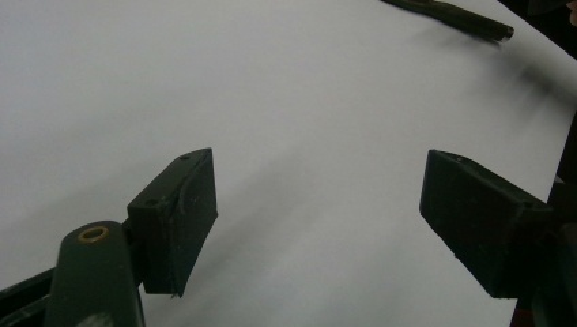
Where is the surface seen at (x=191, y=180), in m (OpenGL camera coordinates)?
(-0.026, -0.005, -0.080)

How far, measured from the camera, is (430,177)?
9.6 cm

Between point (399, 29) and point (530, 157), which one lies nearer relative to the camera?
point (530, 157)

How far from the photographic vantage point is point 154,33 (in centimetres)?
19.7

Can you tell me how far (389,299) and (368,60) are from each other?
0.197 metres

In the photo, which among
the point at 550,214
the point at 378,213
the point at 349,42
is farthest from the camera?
the point at 349,42

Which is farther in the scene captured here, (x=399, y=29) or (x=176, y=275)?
(x=399, y=29)

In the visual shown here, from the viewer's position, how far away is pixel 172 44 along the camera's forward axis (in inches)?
7.75

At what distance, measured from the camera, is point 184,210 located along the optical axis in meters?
0.076

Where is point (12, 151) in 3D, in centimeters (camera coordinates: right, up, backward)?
(-12.5, 0.5, -13.3)

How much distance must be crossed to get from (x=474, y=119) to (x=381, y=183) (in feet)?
0.476

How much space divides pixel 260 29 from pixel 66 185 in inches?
6.91

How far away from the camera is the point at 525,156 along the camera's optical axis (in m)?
0.269

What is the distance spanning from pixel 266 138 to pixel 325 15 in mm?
165

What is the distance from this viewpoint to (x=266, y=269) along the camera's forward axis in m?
0.144

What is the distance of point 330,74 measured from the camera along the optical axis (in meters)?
0.236

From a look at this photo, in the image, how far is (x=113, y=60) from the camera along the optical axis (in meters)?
0.175
